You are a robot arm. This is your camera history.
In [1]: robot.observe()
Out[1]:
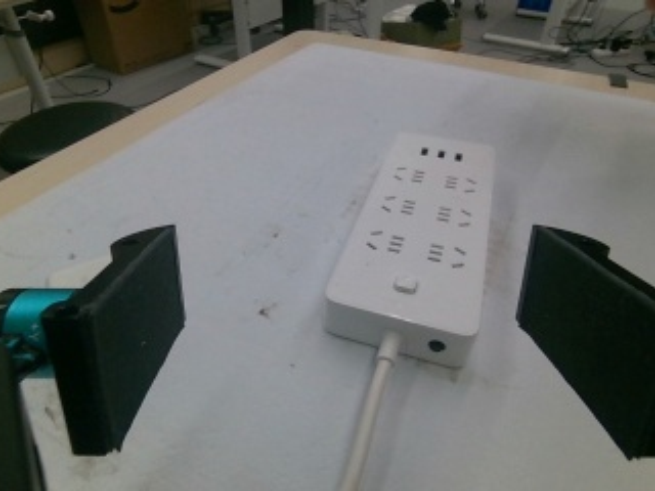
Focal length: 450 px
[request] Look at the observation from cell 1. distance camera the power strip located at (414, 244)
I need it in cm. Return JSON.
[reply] {"answer_cm": 28.8}
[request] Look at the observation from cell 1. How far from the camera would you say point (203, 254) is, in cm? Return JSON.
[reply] {"answer_cm": 32.2}
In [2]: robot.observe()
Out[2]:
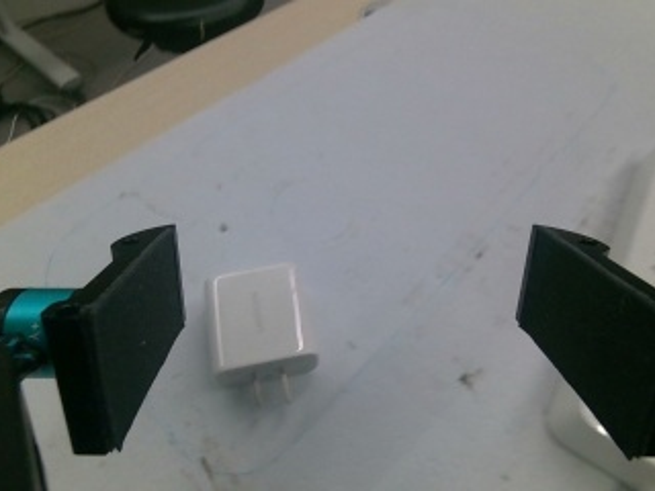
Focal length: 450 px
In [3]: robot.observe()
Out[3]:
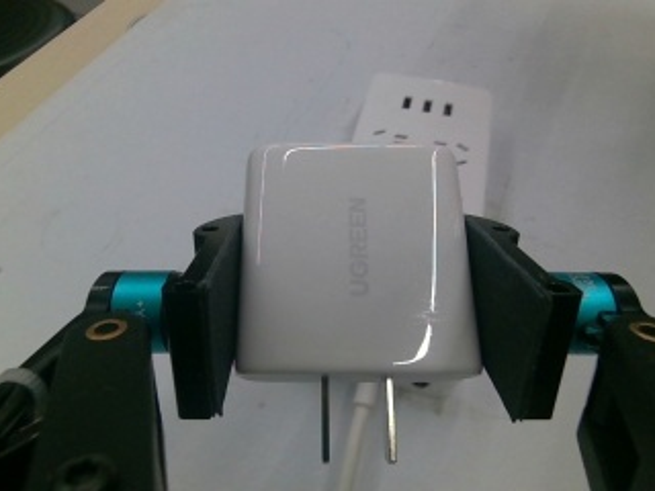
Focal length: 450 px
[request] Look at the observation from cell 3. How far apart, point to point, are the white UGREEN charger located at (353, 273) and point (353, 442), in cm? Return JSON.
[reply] {"answer_cm": 15.5}
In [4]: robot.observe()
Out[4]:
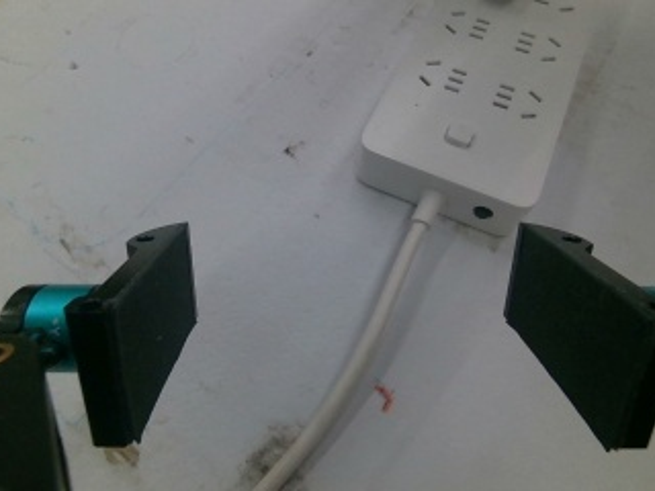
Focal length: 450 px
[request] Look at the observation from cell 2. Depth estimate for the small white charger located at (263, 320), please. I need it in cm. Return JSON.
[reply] {"answer_cm": 20.3}
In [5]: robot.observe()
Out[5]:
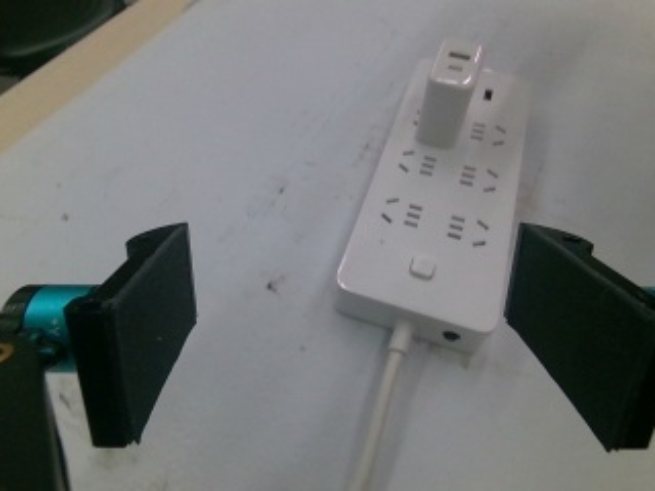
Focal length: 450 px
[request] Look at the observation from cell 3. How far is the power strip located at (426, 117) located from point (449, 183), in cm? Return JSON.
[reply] {"answer_cm": 23.3}
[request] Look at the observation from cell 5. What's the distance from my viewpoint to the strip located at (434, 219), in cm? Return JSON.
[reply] {"answer_cm": 26.3}
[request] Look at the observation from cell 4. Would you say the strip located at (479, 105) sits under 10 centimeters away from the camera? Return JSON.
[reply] {"answer": false}
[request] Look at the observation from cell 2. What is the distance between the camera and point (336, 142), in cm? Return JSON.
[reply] {"answer_cm": 30.8}
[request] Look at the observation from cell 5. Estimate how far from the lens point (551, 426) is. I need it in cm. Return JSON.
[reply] {"answer_cm": 22.8}
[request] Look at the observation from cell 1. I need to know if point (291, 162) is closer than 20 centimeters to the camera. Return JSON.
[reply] {"answer": false}
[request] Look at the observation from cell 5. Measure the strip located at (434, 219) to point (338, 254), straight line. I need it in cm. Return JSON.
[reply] {"answer_cm": 6.3}
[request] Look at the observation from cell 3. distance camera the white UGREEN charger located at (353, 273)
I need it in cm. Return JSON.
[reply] {"answer_cm": 7.8}
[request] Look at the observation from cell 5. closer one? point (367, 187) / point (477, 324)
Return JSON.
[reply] {"answer": "point (477, 324)"}
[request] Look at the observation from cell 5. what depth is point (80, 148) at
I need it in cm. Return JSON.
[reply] {"answer_cm": 33.5}
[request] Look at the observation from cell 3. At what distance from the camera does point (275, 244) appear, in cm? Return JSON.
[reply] {"answer_cm": 8.0}
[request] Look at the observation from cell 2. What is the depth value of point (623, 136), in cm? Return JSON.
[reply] {"answer_cm": 32.8}
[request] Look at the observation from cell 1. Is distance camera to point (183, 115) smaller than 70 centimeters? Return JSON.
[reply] {"answer": true}
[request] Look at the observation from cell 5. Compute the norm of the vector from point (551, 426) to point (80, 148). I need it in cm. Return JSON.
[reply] {"answer_cm": 36.3}
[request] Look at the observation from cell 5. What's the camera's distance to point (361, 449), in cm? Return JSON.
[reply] {"answer_cm": 21.8}
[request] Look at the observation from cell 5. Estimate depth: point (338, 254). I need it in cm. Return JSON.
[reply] {"answer_cm": 28.4}
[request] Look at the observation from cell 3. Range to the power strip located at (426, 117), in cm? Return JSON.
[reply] {"answer_cm": 30.3}
